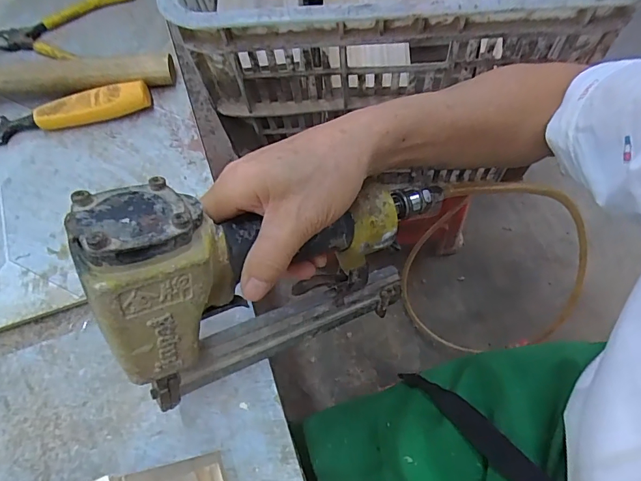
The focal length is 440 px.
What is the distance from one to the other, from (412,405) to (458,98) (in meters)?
0.297

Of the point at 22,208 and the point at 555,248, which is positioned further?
the point at 555,248

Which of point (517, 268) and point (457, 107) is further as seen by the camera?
point (517, 268)

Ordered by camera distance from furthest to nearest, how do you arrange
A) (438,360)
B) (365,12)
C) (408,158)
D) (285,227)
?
(438,360)
(365,12)
(408,158)
(285,227)

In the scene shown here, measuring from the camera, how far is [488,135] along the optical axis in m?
0.309

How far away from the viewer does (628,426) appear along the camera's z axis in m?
0.246

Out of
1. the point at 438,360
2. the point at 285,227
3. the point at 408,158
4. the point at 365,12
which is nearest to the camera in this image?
the point at 285,227

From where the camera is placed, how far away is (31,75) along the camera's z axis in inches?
17.13

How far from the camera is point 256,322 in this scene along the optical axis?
0.319m

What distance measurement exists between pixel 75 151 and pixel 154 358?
298 millimetres

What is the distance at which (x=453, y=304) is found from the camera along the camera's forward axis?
1.034 m

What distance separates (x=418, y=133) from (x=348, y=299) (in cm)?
14.6

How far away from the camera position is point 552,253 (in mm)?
1086

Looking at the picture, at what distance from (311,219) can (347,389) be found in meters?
0.836

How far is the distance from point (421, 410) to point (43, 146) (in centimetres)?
46.0

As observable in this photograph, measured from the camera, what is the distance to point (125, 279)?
0.201 meters

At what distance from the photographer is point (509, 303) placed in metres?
1.037

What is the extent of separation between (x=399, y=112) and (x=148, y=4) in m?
0.389

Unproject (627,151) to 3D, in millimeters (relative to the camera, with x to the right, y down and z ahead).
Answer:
(191, -55, 266)

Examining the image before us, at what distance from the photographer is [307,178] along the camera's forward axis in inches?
9.49

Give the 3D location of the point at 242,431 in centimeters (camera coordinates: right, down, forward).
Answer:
(-6.3, 15.4, 35.4)

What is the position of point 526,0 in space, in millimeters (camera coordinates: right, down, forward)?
(166, -192, 347)

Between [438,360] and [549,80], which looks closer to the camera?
[549,80]
